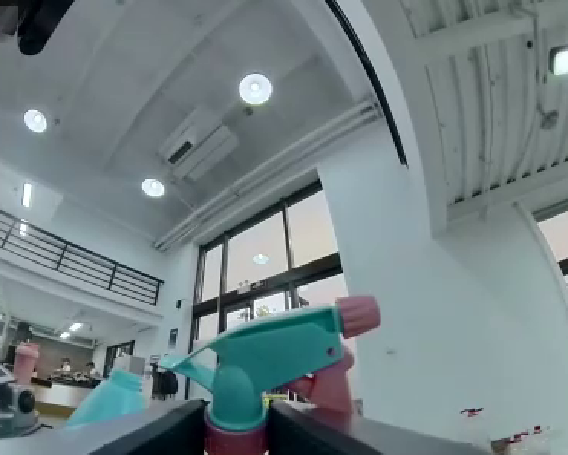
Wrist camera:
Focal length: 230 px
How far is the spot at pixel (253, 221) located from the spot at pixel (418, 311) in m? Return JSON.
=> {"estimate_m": 3.39}
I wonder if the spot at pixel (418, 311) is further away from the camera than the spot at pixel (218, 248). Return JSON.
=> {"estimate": false}
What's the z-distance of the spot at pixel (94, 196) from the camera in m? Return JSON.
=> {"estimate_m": 3.77}
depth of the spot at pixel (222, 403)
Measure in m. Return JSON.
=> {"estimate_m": 0.08}
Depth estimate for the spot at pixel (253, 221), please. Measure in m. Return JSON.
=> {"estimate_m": 4.72}
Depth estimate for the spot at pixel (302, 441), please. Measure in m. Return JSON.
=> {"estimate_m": 0.06}
